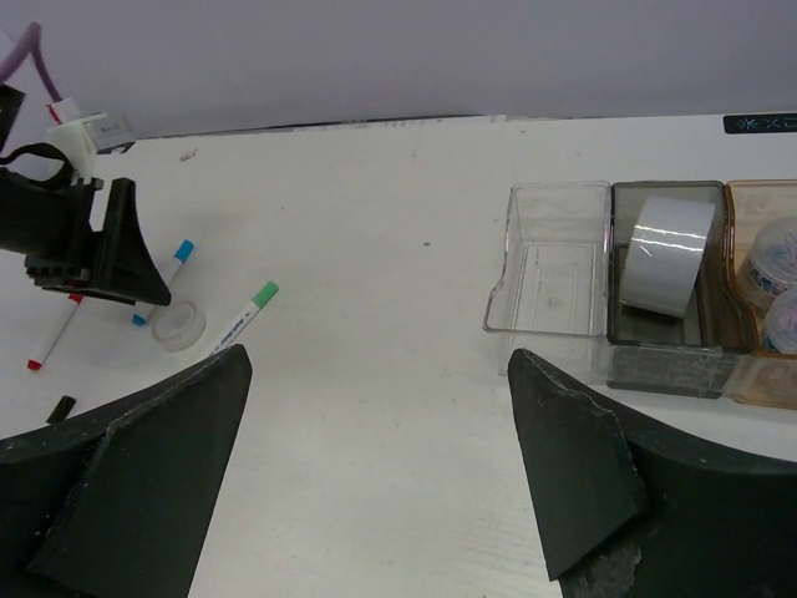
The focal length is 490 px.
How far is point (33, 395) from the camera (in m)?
0.501
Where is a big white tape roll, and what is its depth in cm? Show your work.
Location: (670, 231)
Edges: (650, 309), (679, 200)
Span in pixels = √((679 - 650)² + (309 - 200)²) = 113 px
True span ≈ 7.9 cm
Depth = focal length · true span / span in pixels = 490 · 7.9 / 113 = 34.3 cm
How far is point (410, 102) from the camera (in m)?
0.680
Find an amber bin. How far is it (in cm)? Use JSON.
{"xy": [765, 376], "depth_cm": 29.4}
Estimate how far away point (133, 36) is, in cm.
72.3
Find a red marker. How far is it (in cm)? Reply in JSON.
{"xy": [45, 345], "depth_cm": 53.7}
